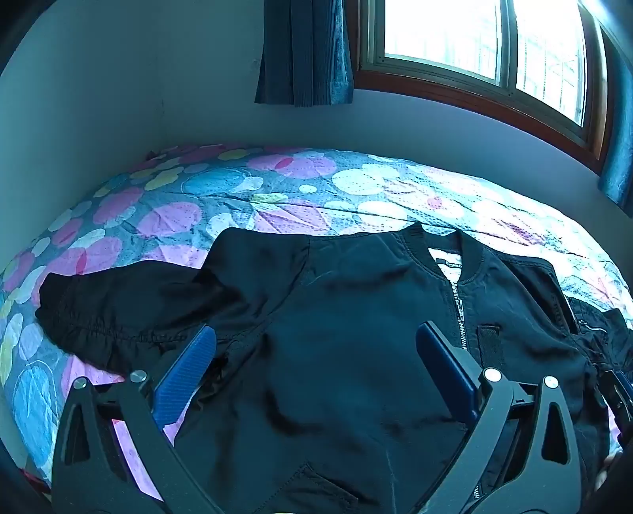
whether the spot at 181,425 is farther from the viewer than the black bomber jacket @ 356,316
no
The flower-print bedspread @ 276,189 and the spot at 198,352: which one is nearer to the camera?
the spot at 198,352
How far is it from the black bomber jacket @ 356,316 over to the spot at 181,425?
about 0.211 metres
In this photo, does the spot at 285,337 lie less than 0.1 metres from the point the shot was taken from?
no
